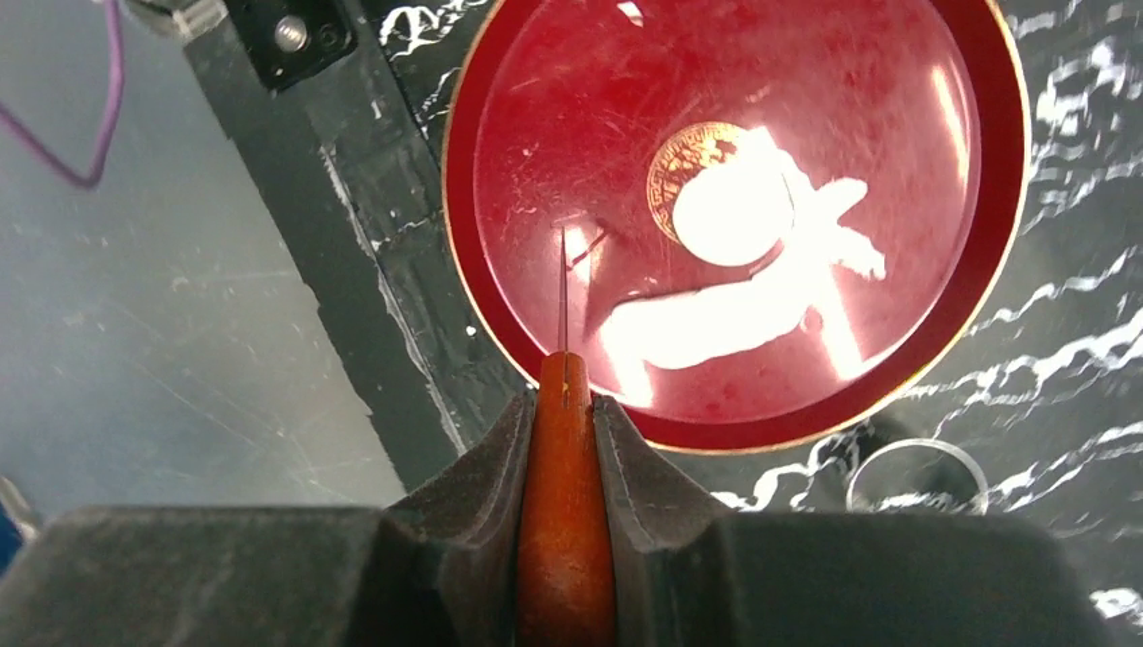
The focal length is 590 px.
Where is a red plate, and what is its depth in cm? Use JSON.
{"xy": [763, 148], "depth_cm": 32.1}
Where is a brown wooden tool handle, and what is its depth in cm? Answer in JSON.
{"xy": [565, 576], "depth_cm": 8.7}
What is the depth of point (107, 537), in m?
0.033
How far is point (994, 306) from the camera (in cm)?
32.0
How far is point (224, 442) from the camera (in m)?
0.432
